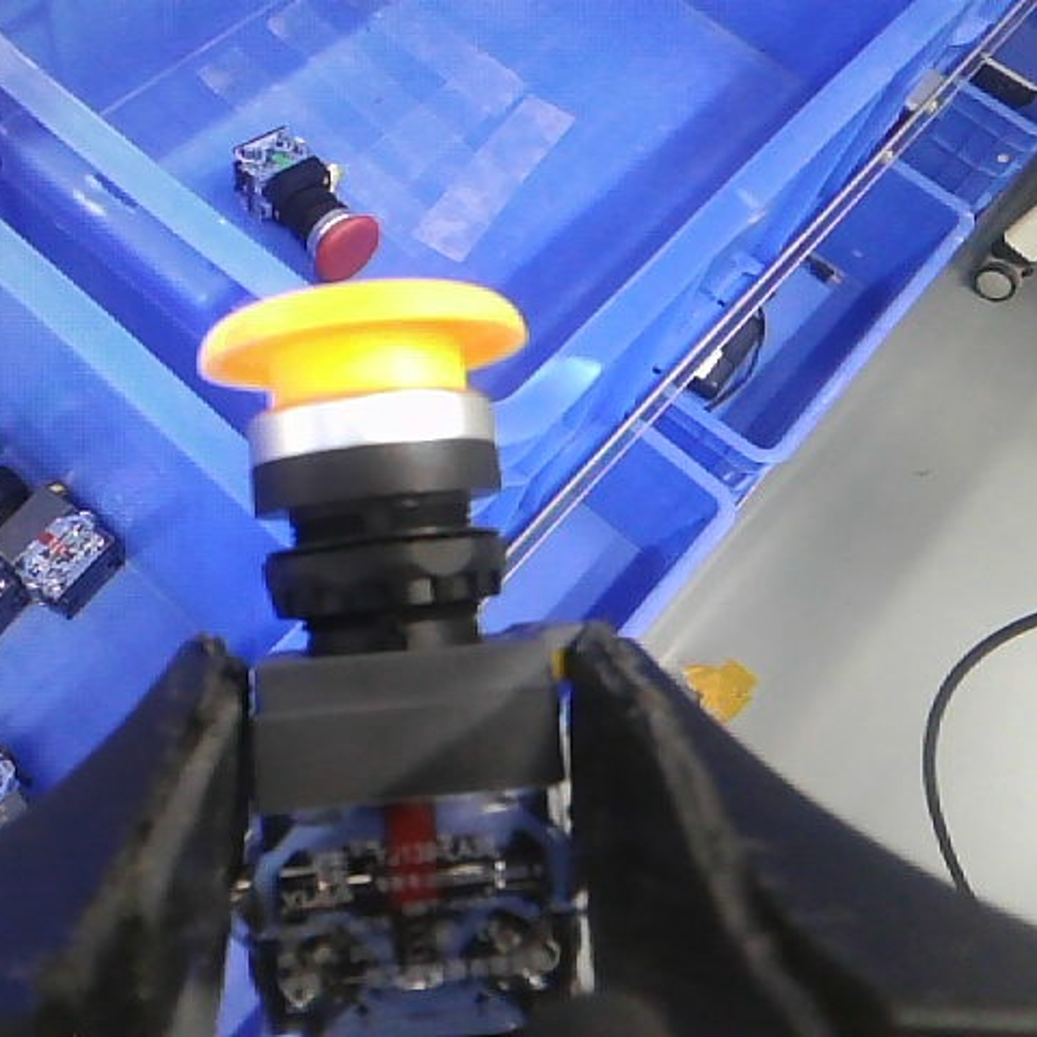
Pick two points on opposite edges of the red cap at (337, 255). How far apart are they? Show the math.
True size ≈ 4.0 cm
Endpoints: (317, 276), (375, 218)
Apparent size = √((375 - 317)² + (276 - 218)²) = 82 px
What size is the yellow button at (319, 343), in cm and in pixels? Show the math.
True size ≈ 3.4 cm
Endpoints: (199, 357), (523, 322)
Apparent size = √((523 - 199)² + (357 - 322)²) = 326 px
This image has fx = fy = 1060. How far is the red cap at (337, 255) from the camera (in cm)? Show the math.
Distance from the camera = focal length × true size / apparent size = 1060 × 4.0 / 82 = 51.7 cm
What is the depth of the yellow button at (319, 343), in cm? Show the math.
Distance from the camera = focal length × true size / apparent size = 1060 × 3.4 / 326 = 11.1 cm
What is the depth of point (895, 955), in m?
0.06
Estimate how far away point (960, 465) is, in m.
1.43
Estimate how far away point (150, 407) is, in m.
0.30
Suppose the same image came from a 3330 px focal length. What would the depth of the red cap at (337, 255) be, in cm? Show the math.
Distance from the camera = focal length × true size / apparent size = 3330 × 4.0 / 82 = 162.4 cm
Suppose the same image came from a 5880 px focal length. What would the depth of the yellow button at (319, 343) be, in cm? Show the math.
Distance from the camera = focal length × true size / apparent size = 5880 × 3.4 / 326 = 61.3 cm
